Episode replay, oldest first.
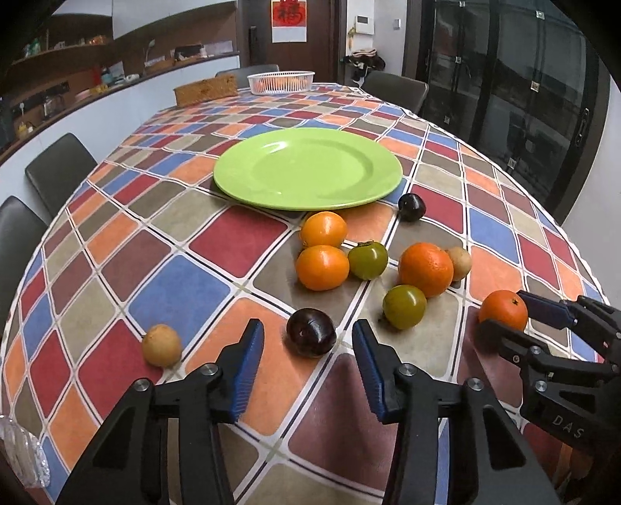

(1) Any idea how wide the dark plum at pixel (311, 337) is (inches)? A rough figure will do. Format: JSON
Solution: {"result_in": 1}
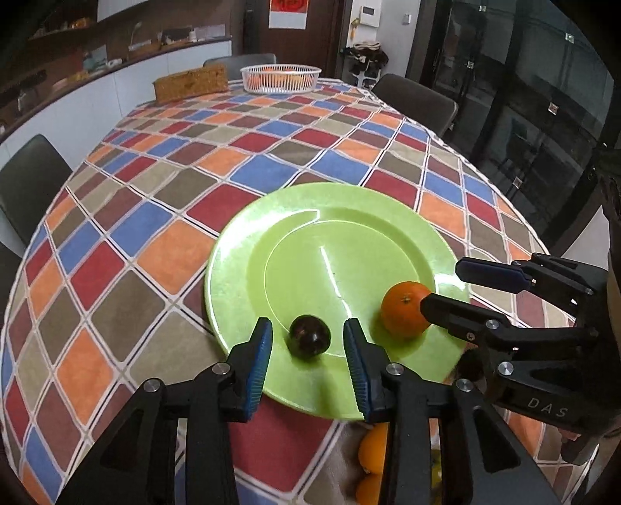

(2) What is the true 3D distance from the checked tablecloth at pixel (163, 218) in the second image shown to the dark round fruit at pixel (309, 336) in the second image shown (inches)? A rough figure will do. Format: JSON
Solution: {"result_in": 8}
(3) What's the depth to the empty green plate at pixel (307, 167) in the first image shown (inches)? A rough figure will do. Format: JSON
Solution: {"result_in": 11}
